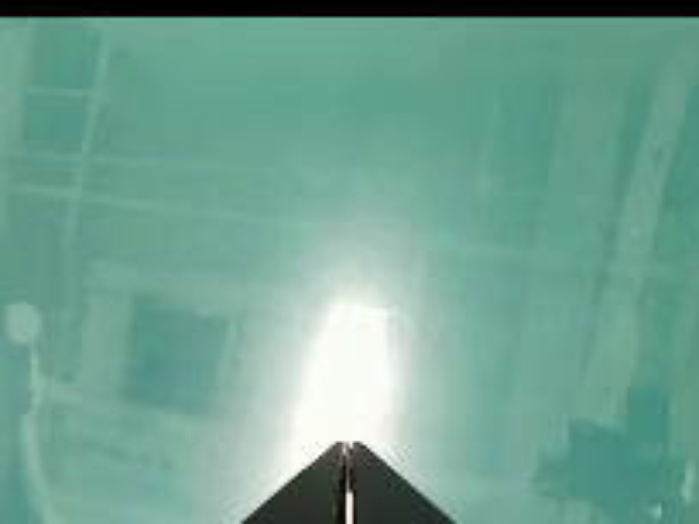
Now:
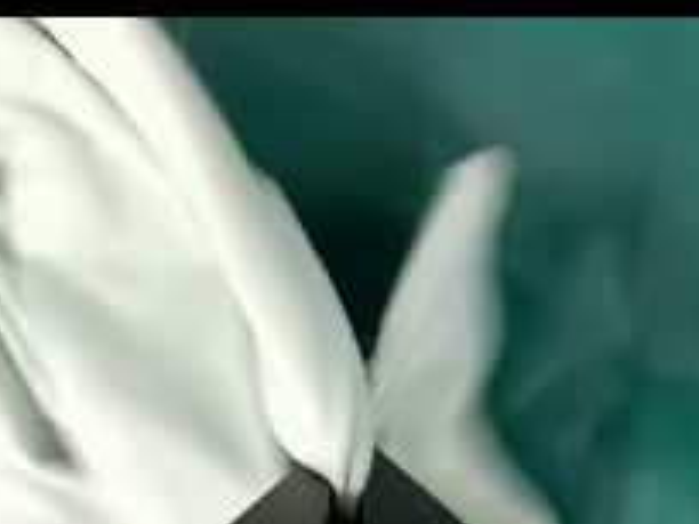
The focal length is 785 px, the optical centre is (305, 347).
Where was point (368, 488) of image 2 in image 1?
on the gripper
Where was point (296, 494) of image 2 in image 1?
on the gripper
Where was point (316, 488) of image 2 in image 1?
on the gripper
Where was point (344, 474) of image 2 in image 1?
moved
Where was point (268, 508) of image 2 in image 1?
on the gripper
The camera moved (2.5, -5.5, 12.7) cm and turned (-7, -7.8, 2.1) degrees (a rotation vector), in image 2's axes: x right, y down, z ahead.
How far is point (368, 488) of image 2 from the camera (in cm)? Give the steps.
Same point in image 1: it moves with the camera, so can't triangulate
Depth: about 13.8 cm
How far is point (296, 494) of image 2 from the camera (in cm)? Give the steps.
Same point in image 1: it moves with the camera, so can't triangulate
Depth: about 13.6 cm
